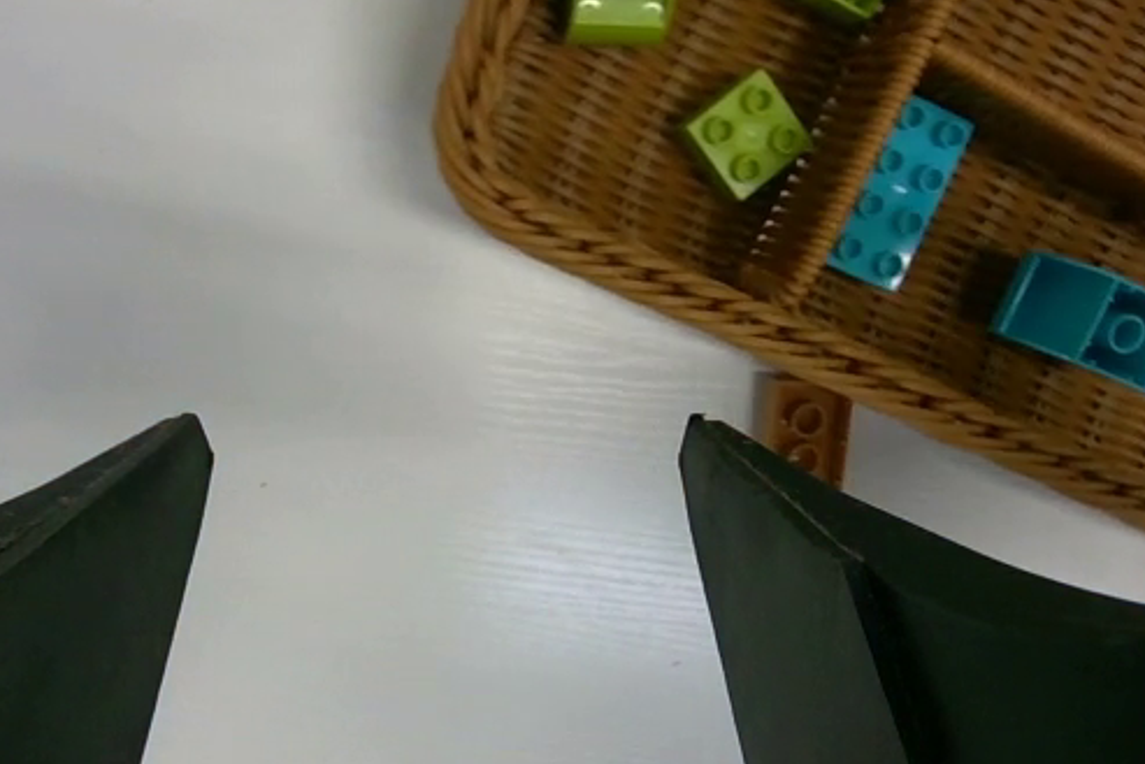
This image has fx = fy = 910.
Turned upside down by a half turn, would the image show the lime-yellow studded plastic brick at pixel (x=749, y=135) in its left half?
yes
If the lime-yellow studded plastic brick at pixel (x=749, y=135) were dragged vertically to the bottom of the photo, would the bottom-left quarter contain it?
no
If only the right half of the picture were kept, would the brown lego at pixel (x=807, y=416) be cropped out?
no
